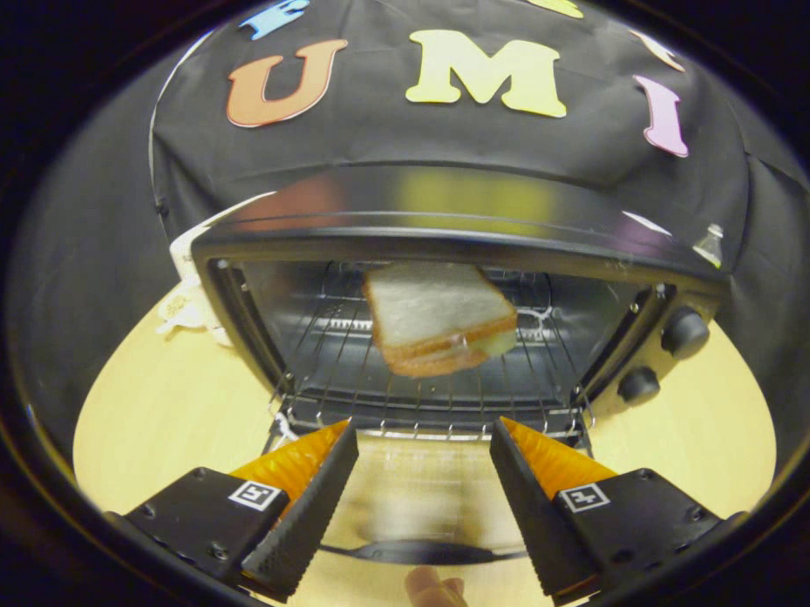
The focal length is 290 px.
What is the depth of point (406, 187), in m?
0.180
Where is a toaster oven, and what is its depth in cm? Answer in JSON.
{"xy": [457, 252], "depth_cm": 11.4}
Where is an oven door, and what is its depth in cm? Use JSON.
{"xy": [413, 496], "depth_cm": 18.6}
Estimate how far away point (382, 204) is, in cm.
14.2
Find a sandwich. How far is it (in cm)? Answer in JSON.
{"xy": [439, 318], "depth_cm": 20.5}
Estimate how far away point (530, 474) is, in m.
0.091
